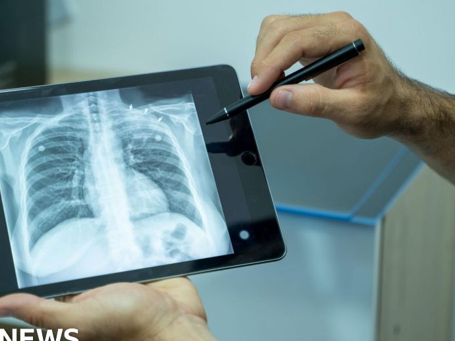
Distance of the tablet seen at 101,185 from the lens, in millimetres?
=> 686 millimetres
